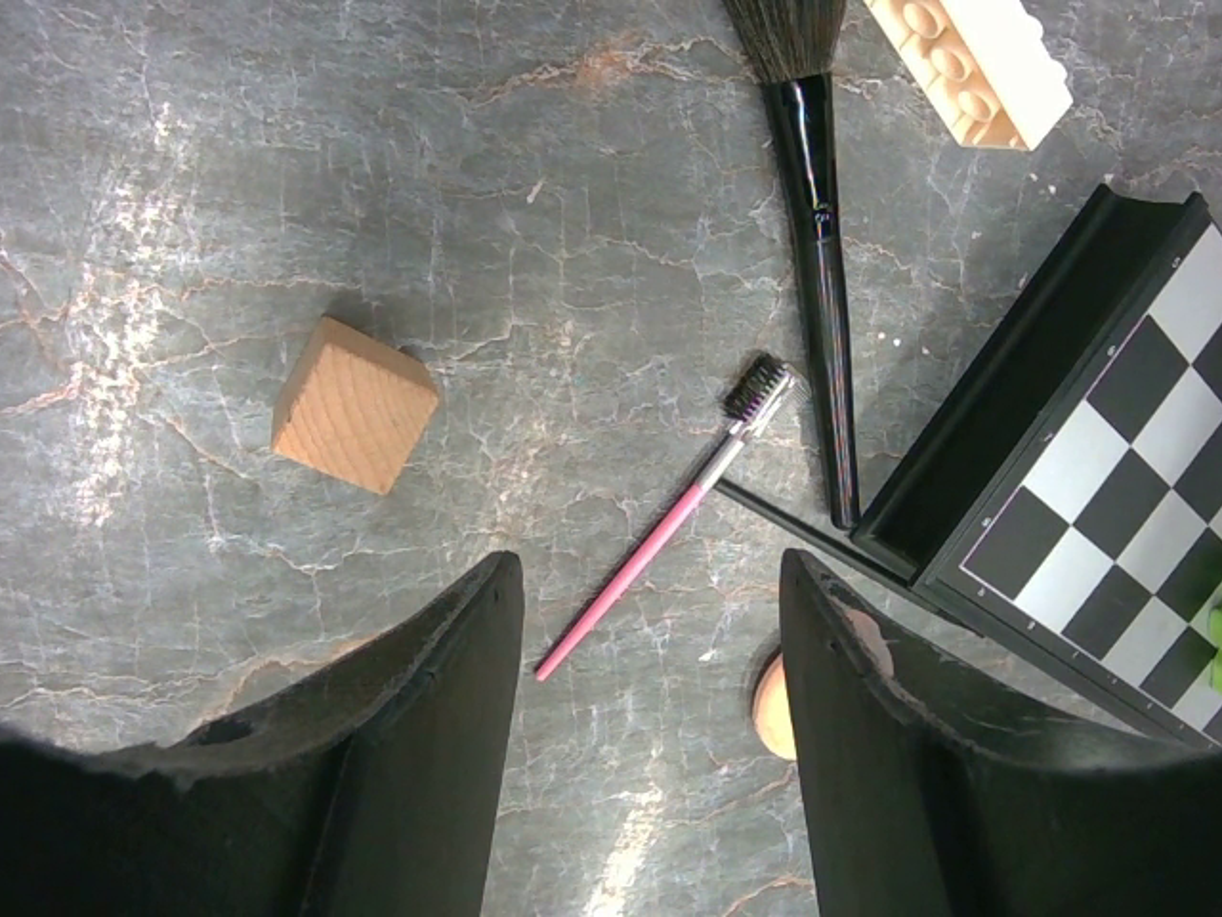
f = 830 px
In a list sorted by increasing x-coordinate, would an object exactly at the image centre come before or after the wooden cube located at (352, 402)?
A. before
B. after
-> B
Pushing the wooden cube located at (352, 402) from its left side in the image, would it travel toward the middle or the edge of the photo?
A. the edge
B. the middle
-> B
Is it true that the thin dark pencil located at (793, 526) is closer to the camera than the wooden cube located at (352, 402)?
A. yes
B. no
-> B
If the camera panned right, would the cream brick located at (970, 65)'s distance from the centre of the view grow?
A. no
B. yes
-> A
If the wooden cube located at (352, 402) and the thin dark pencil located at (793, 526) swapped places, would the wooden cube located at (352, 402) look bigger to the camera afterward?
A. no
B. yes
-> A
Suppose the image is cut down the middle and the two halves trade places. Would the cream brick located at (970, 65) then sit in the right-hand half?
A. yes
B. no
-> B
